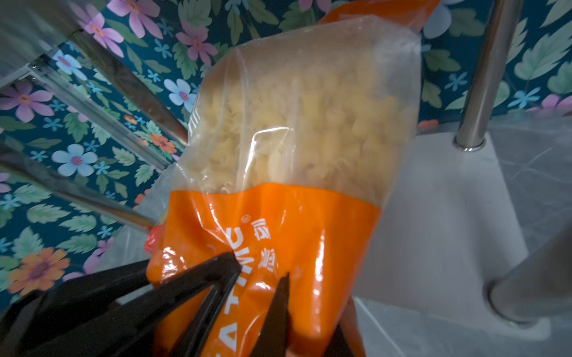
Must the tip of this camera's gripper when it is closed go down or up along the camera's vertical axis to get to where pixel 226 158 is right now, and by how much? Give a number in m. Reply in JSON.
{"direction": "up", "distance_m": 0.059}

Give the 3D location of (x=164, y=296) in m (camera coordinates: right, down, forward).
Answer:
(-0.061, 0.052, 0.089)

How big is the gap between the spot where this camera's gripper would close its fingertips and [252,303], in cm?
2.6

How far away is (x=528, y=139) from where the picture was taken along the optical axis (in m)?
0.27

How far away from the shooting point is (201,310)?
72 mm

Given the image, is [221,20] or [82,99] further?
[82,99]

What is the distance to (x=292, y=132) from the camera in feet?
0.34

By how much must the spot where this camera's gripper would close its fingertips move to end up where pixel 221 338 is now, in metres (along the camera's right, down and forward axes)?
(-0.038, 0.028, 0.006)

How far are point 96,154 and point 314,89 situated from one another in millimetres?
815

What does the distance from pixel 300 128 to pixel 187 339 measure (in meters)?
0.09

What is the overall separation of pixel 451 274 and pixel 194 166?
226mm

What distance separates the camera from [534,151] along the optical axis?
26.2 centimetres

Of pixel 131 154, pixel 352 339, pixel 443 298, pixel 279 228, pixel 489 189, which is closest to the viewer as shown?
pixel 352 339

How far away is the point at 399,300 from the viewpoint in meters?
0.18

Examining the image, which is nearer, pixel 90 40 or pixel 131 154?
pixel 90 40

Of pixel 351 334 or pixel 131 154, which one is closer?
pixel 351 334

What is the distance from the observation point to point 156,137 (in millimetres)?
650

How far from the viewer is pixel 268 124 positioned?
0.11 m

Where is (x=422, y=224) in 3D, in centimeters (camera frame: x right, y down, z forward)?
(12.9, 5.1, 21.0)

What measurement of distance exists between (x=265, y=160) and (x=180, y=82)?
46.7 centimetres

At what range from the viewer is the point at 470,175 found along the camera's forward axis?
0.713 feet

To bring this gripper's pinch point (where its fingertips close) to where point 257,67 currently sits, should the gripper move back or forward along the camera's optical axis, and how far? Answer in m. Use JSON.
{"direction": "forward", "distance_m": 0.030}

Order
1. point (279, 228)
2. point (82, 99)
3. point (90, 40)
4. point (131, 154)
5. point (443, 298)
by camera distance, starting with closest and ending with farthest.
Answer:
1. point (279, 228)
2. point (443, 298)
3. point (90, 40)
4. point (82, 99)
5. point (131, 154)

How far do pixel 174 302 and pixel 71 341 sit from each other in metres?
0.03

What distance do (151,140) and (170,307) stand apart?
2.467ft

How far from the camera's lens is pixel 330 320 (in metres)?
0.06

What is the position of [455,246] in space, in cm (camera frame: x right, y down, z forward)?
(14.6, 6.6, 18.8)
